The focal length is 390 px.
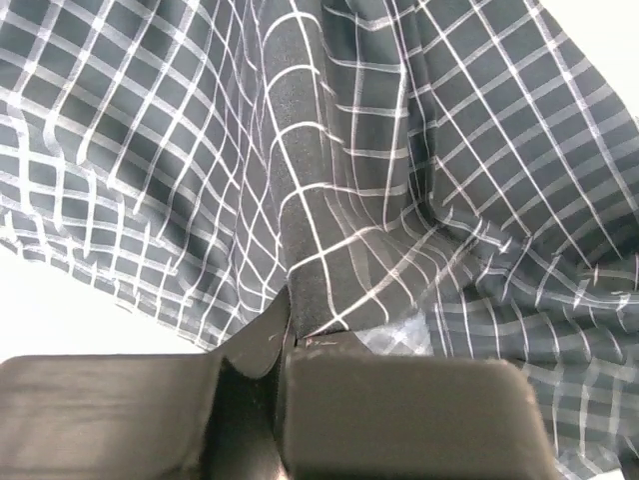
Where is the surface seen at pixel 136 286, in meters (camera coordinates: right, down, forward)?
(-0.135, 0.031, 0.287)

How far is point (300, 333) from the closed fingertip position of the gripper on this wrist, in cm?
5.7

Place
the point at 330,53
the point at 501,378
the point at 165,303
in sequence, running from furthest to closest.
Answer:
the point at 165,303 > the point at 330,53 > the point at 501,378

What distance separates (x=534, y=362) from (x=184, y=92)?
286mm

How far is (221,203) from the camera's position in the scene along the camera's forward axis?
260mm

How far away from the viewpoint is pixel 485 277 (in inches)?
10.68

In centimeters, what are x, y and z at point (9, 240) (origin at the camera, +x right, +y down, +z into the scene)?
(-21.7, -0.2, 27.2)

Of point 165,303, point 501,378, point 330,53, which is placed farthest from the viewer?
point 165,303

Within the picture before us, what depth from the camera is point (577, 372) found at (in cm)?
25.7

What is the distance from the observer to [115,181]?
24.8 centimetres

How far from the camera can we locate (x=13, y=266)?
0.921 feet

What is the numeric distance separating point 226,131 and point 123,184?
0.247ft

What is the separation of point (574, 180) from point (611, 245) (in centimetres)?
5.3

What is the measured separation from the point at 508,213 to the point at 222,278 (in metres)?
0.201

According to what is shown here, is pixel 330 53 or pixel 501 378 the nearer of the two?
pixel 501 378

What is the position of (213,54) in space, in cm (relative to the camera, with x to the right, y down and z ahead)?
(-6.1, -10.8, 22.3)

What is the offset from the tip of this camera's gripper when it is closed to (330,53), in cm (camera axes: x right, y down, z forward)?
(1.2, -11.7, 5.7)

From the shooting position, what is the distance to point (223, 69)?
225 mm

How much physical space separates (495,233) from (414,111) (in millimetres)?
99

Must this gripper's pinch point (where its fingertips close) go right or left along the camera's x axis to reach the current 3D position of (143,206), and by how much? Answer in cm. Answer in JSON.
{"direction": "left", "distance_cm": 10.9}

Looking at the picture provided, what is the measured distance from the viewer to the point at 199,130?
245mm

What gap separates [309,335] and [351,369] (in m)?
0.058

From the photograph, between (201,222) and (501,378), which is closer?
(501,378)

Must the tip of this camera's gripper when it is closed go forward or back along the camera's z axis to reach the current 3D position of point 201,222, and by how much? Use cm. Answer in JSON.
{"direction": "forward", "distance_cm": 11.7}

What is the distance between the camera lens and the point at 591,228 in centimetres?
25.5

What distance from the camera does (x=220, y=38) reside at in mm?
215
